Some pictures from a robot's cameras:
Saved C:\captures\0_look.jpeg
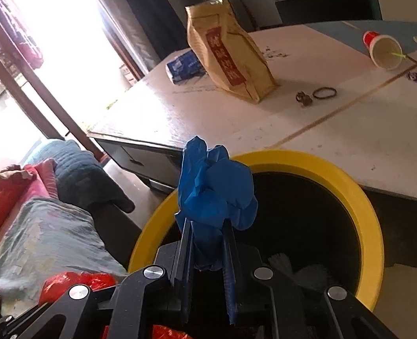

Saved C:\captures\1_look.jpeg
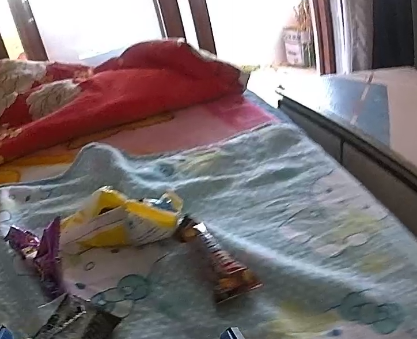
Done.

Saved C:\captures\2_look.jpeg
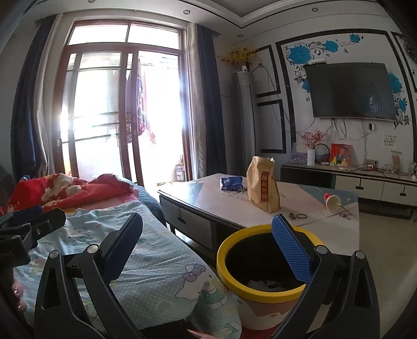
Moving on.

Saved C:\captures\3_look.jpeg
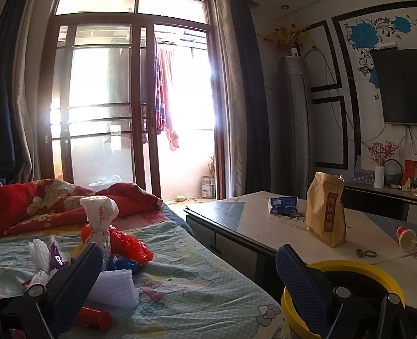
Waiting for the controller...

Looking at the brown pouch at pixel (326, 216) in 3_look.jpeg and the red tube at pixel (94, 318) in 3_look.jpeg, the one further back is the brown pouch.
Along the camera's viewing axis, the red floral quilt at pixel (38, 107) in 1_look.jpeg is 563 millimetres out.
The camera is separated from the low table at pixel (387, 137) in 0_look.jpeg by 306 millimetres.
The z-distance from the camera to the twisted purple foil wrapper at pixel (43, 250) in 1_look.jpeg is 244 millimetres.
